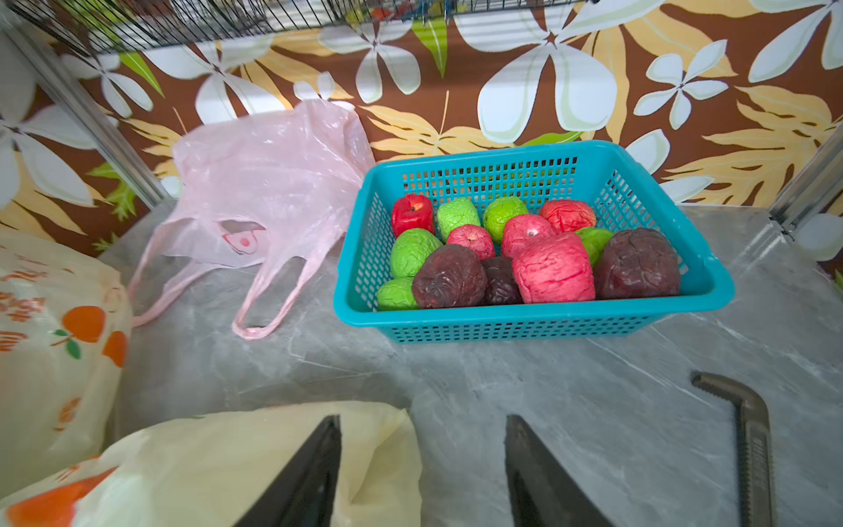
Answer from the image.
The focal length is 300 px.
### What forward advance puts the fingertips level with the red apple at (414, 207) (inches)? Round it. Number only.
14

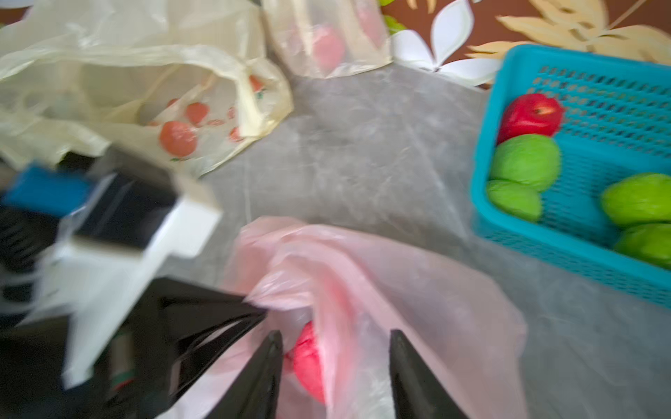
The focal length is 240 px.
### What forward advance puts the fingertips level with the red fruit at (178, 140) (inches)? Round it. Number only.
13

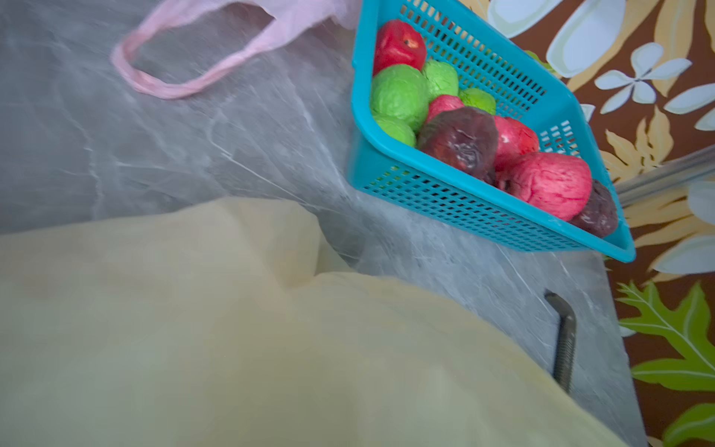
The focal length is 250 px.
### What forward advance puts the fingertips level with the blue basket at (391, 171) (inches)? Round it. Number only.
6

